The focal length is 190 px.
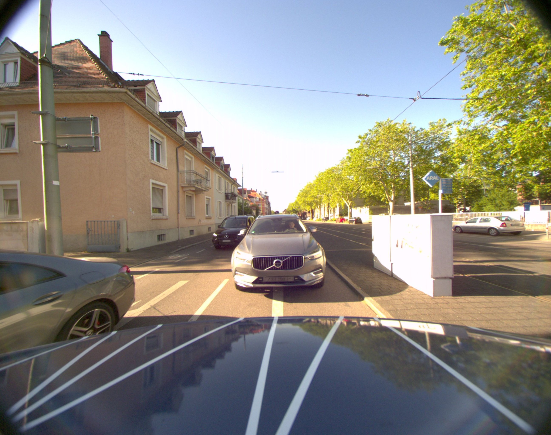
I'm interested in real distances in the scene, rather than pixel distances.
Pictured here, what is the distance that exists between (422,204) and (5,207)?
5449cm

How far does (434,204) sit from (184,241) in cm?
4727

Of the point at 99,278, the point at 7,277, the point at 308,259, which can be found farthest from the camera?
the point at 308,259

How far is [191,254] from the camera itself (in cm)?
958

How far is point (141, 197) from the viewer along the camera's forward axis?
1034cm

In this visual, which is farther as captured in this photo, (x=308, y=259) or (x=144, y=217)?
(x=144, y=217)

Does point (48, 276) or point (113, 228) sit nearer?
point (48, 276)

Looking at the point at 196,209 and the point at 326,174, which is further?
the point at 326,174

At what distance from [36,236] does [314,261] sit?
8.20 meters

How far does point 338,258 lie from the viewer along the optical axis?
280 inches

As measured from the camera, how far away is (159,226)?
1187 centimetres

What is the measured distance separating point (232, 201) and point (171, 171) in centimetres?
1357

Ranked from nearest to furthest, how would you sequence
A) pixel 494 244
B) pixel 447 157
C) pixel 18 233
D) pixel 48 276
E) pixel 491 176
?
pixel 48 276 → pixel 18 233 → pixel 494 244 → pixel 447 157 → pixel 491 176

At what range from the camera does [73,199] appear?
9229mm

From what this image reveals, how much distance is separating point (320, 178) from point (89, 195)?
53.2 meters

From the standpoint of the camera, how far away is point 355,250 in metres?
8.71

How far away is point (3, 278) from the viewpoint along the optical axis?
5.60 feet

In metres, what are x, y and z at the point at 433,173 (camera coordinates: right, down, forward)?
(19.14, -5.65, 23.55)

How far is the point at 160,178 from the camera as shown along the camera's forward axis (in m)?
12.0

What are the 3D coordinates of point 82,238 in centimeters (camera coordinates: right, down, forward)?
(-926, 91, 923)

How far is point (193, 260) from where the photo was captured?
8.25 m

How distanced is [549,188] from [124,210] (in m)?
63.0

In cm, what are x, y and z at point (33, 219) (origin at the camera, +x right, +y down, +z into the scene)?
(-1165, 0, 925)
